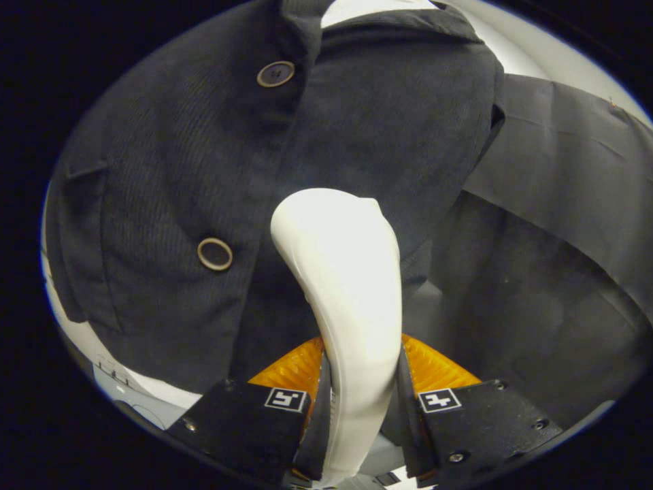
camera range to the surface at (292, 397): 6 centimetres
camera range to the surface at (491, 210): 46 centimetres
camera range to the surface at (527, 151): 35 centimetres
